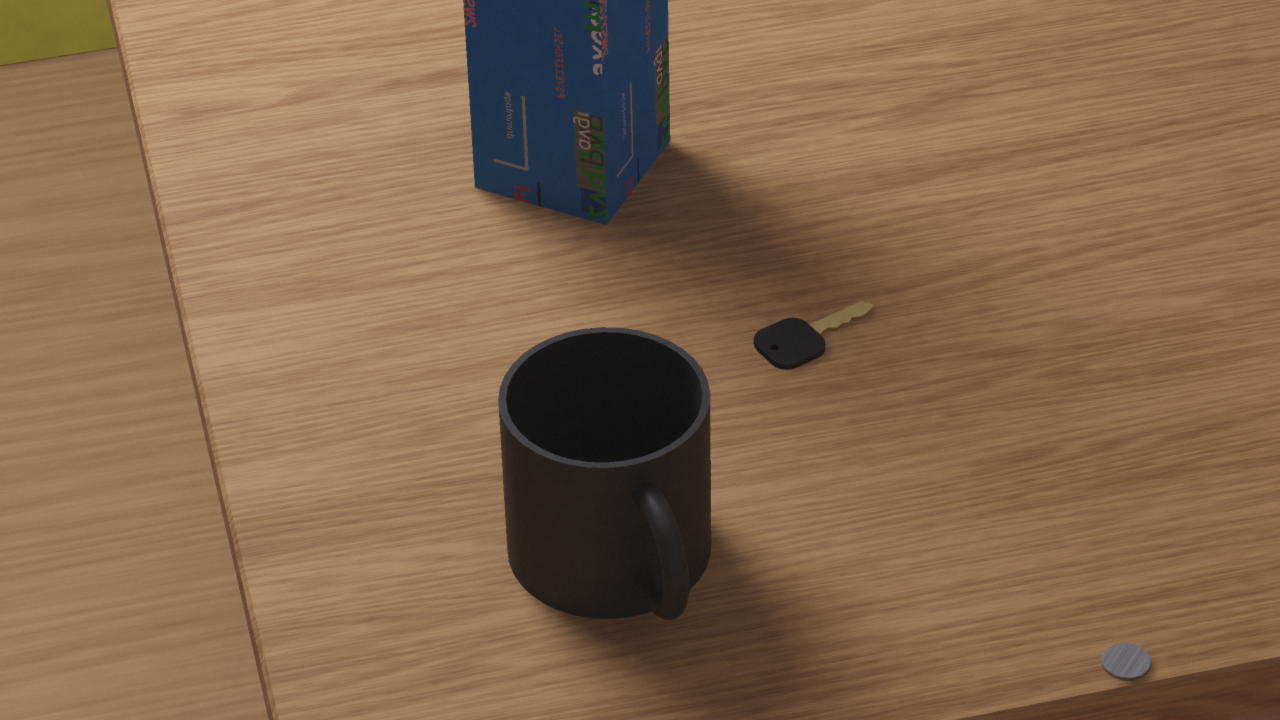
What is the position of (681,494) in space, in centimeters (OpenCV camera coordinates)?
(1.6, 5.1, 134.7)

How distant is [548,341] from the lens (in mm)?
1377

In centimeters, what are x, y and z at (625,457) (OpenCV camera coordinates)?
(-0.6, 3.9, 142.3)

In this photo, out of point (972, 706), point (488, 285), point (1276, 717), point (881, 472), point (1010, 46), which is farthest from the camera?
point (1276, 717)

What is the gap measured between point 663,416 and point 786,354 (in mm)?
104

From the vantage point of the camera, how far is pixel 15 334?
278.3 cm

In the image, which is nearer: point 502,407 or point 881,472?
point 502,407

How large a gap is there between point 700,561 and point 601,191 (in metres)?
0.23

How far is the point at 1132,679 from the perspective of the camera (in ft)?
4.41

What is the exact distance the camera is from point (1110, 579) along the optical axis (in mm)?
1385

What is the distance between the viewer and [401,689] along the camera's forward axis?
1347 mm

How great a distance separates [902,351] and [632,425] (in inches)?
5.61

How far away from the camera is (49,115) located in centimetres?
299.9

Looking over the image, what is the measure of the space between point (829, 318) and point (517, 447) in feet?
0.71

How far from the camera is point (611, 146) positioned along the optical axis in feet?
5.04

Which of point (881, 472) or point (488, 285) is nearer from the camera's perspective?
point (881, 472)

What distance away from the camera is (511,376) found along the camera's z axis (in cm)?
136.2

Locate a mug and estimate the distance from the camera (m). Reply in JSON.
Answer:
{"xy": [608, 510], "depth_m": 1.336}

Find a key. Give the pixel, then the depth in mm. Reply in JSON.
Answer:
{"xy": [803, 337], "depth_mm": 1494}
